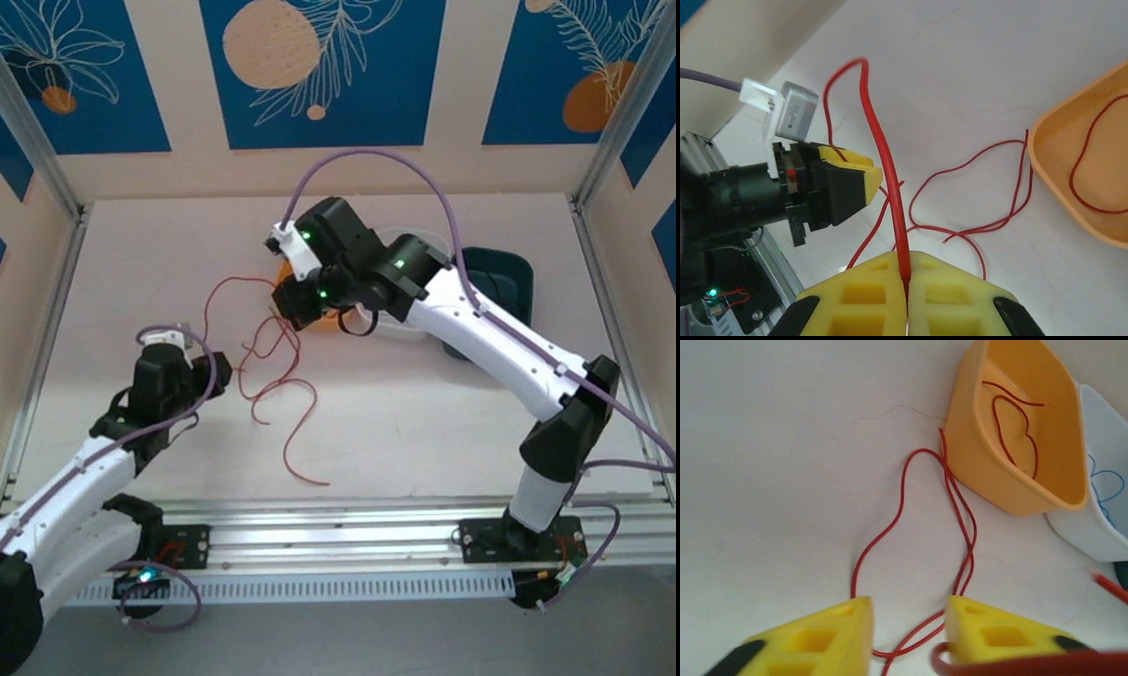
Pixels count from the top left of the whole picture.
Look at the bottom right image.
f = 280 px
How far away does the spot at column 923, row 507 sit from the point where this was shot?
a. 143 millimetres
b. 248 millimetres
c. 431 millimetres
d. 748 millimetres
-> b
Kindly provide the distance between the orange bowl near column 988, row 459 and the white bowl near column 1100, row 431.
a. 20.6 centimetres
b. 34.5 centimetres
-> b
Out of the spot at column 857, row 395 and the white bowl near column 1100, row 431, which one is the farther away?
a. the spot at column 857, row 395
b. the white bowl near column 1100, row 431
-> b
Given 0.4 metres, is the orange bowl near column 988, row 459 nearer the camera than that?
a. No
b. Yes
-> b
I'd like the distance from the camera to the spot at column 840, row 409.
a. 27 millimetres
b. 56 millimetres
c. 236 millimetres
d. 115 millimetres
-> c
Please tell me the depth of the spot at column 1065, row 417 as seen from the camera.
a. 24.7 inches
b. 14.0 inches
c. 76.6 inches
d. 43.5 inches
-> b
